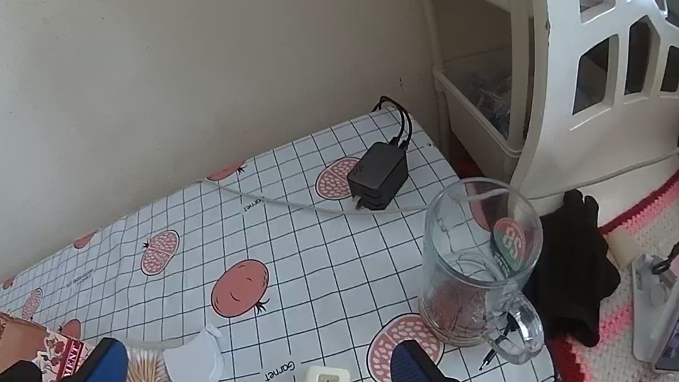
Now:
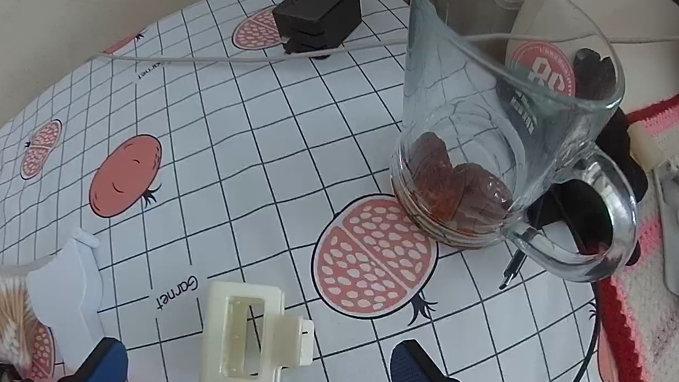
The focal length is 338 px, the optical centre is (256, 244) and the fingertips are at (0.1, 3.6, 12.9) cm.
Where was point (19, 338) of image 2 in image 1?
out of view
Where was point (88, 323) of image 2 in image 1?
out of view
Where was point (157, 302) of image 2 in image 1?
[266, 377]
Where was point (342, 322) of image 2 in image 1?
out of view
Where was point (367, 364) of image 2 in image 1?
out of view
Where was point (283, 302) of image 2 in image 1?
[349, 378]
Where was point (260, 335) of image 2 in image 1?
out of view
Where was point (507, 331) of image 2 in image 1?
out of view
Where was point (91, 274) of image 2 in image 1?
[217, 355]
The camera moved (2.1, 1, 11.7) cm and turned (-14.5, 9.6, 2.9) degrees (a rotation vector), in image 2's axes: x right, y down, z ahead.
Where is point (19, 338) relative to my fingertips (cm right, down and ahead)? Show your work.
Match in image 1: out of view, so can't triangulate
Estimated depth ≈ 19.4 cm
Right of the camera ≈ -17.2 cm
Down from the camera ≈ 6.8 cm
Offset = (right, down, depth) - fingertips = (-17.2, 6.8, 19.4) - (0.1, 3.6, 12.9) = (-17.3, 3.2, 6.5) cm
Would the fingertips close on that exact spot? no
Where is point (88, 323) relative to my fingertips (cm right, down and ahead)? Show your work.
Match in image 1: out of view, so can't triangulate
Estimated depth ≈ 18.4 cm
Right of the camera ≈ -10.3 cm
Down from the camera ≈ 4.8 cm
Offset = (right, down, depth) - fingertips = (-10.3, 4.8, 18.4) - (0.1, 3.6, 12.9) = (-10.4, 1.2, 5.5) cm
Would the fingertips close on that exact spot? no
